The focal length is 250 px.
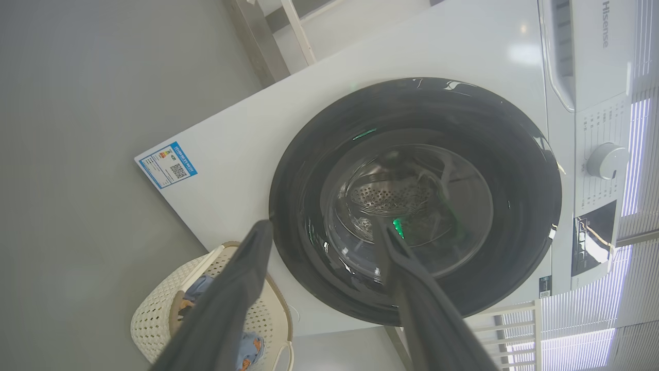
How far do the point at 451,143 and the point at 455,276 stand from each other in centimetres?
27.0

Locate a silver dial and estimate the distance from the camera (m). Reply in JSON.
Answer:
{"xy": [607, 161], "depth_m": 0.375}

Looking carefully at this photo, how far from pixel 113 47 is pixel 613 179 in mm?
1025

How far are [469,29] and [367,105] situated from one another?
0.17 metres

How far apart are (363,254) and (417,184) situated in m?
0.19

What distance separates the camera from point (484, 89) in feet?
1.13

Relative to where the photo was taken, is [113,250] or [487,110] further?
[113,250]

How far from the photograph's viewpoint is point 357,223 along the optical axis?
52.2 centimetres

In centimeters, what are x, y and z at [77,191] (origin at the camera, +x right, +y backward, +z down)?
(-42.4, -40.6, -1.3)

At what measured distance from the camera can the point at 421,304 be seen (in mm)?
70

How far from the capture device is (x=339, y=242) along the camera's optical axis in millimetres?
523

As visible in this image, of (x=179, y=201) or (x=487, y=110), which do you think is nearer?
(x=487, y=110)

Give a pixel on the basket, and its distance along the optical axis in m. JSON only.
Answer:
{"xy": [160, 319], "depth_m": 0.377}

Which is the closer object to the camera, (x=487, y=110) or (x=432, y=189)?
(x=487, y=110)

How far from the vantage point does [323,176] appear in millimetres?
425

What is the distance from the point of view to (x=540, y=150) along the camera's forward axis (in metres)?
0.35

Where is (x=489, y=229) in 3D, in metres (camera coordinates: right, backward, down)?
(0.277, -0.440, 0.052)

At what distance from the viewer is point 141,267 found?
0.47m

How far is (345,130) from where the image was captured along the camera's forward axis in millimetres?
377
